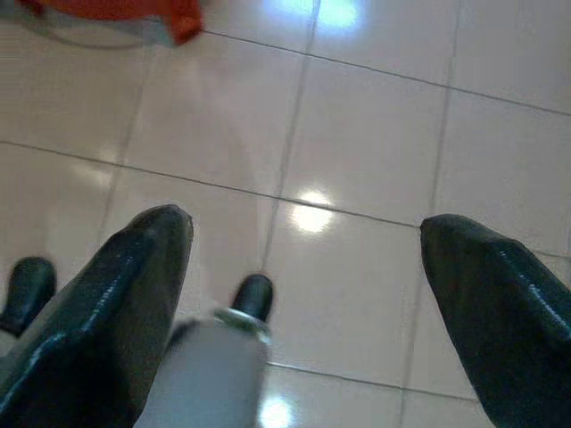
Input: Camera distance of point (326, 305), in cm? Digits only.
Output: 65.1
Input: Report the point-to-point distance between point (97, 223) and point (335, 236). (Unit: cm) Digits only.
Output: 42.8
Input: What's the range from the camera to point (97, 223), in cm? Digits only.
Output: 64.8
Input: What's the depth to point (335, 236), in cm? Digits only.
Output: 67.0
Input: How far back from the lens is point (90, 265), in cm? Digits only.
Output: 6.6
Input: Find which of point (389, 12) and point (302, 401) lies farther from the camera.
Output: point (389, 12)
